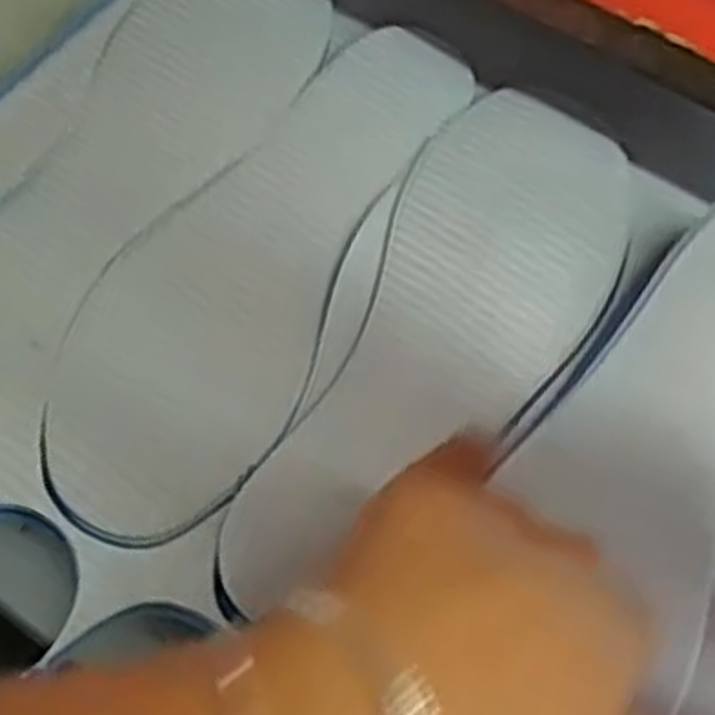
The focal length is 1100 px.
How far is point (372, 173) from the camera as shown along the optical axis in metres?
0.467

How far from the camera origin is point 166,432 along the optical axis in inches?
16.02

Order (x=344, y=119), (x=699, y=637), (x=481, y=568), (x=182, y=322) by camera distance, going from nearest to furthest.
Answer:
(x=481, y=568) < (x=699, y=637) < (x=182, y=322) < (x=344, y=119)

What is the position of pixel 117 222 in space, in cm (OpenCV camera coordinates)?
(-9.8, -5.5, 44.2)

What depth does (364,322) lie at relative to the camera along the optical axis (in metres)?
0.439

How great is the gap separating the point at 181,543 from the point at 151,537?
0.43 inches

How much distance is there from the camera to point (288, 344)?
429 mm

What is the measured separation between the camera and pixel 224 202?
45.0cm

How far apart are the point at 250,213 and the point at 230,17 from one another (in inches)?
4.61

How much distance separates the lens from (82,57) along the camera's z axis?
0.487 metres

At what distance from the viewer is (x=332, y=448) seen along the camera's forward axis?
0.413m

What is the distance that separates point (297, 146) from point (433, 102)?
0.214 feet

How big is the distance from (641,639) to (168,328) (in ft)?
0.704

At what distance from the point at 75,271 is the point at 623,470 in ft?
0.731

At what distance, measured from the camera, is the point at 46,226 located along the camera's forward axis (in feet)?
1.439

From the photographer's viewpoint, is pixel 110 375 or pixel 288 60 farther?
pixel 288 60

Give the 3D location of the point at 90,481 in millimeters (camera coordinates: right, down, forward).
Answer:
(-98, 45, 397)

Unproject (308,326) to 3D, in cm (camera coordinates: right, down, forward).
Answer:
(-2.0, -1.2, 43.3)

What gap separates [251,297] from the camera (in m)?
0.435

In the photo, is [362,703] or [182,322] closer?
[362,703]

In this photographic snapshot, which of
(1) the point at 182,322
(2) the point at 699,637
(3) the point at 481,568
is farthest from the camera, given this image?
(1) the point at 182,322

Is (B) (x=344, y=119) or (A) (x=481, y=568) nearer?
(A) (x=481, y=568)

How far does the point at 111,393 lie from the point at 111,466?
0.029m
